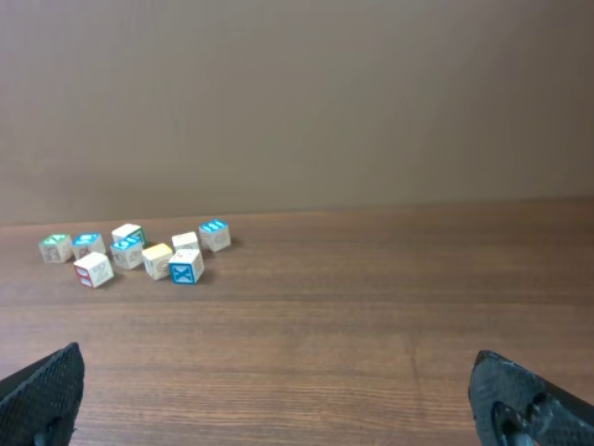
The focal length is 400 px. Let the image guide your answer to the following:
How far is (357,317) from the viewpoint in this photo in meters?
0.39

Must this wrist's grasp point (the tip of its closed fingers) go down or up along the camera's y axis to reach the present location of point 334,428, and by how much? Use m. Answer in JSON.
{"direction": "down", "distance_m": 0.111}

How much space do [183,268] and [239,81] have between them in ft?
0.89

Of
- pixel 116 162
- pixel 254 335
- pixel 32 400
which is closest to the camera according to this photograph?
pixel 32 400

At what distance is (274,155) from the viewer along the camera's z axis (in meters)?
0.60

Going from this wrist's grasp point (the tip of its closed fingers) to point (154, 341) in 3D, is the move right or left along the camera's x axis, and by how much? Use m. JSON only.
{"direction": "left", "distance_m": 0.133}

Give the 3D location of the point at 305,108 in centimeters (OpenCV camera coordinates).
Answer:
(1.1, -16.2, 56.8)

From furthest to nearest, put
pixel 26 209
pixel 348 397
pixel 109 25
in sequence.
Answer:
pixel 26 209 > pixel 109 25 > pixel 348 397

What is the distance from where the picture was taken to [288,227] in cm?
58.4

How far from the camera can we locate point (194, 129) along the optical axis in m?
0.59

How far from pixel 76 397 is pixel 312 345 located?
290 millimetres

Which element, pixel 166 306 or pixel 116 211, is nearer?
pixel 166 306

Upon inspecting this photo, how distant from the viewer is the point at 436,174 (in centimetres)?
60.3

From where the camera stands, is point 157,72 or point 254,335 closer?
point 254,335

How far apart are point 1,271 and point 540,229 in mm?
714

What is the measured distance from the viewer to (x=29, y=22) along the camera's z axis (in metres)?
0.53

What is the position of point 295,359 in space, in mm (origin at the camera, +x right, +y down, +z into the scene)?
(-2, 118, 347)

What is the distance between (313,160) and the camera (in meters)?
0.60

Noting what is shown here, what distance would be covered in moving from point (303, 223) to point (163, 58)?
0.992 feet

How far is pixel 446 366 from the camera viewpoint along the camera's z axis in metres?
0.33

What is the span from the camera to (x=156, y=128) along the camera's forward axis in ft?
1.93

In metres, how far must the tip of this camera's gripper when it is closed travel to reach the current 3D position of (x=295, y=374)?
0.26

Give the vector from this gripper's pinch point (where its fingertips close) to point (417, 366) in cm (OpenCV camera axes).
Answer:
(10.4, 8.3, 23.9)

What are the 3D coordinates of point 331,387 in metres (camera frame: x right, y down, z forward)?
(0.027, 0.130, 0.319)

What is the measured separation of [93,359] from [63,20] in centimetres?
45.3

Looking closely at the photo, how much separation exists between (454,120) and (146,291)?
46.5 centimetres

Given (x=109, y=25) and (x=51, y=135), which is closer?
(x=109, y=25)
